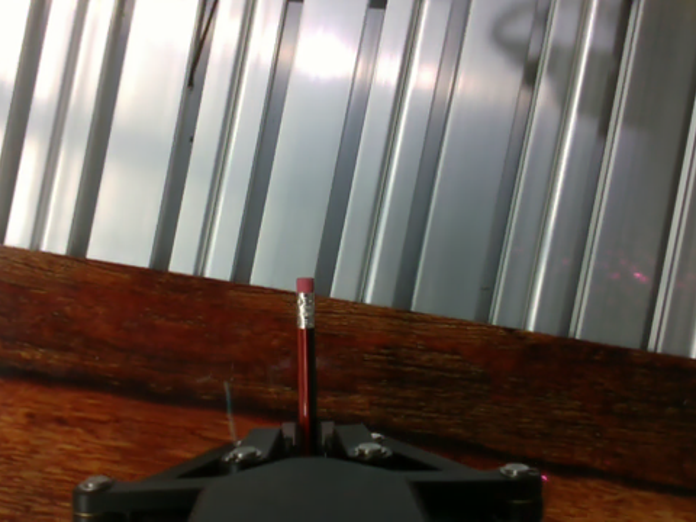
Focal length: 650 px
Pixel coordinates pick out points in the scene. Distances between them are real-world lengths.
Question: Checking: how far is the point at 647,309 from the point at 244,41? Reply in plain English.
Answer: roughly 23.3 centimetres

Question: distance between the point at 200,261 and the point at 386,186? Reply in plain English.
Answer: Around 9.7 centimetres, point to point.

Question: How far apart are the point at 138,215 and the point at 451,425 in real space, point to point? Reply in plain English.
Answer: Looks like 18.1 centimetres.

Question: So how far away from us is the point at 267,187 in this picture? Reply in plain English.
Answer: The depth is 31.5 centimetres.

